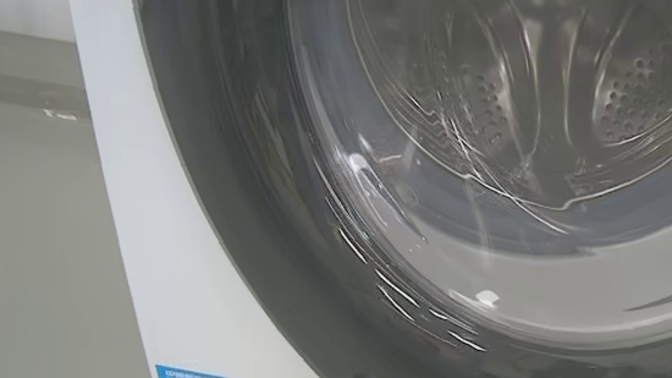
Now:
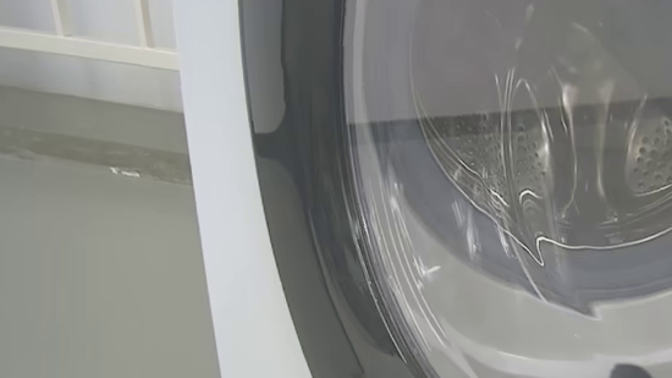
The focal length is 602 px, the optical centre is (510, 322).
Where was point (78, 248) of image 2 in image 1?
[6, 197]
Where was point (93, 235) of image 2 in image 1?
[23, 182]
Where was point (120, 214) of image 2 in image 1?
[54, 160]
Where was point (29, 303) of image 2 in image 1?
out of view
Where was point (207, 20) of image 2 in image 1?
out of view
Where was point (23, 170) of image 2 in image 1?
out of view
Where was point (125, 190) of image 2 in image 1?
[60, 134]
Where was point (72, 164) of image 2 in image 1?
[3, 106]
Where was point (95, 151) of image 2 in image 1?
[28, 91]
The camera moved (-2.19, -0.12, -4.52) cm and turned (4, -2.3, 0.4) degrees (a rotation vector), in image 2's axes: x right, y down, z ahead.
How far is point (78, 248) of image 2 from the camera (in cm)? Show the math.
Same point in image 1: (6, 197)
Lens distortion: too large to triangulate
Depth ≈ 100.8 cm
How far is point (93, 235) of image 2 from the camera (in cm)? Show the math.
Same point in image 1: (23, 182)
Lens distortion: too large to triangulate
Depth ≈ 104.9 cm
